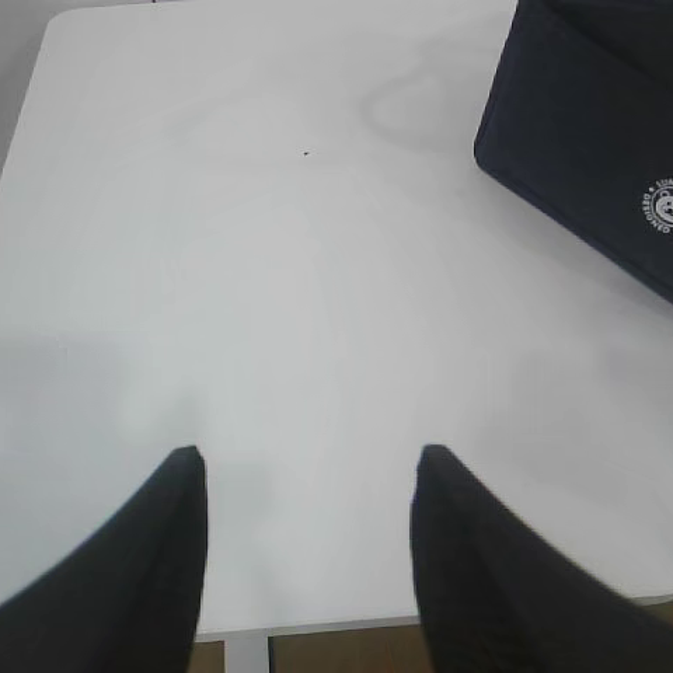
**Question:** For alignment with the gripper, which side of the frame should the white logo be shifted toward?
**Answer:** left

**Question:** Should the gripper move to the right or to the left in order to line up with the bag near (612, 126)?
**Answer:** right

**Question:** gripper goes 30cm forward, fingertips short of the white logo?
**Answer:** No

**Question:** Would 70cm of travel straight ahead put the fingertips short of the bag near (612, 126)?
**Answer:** No

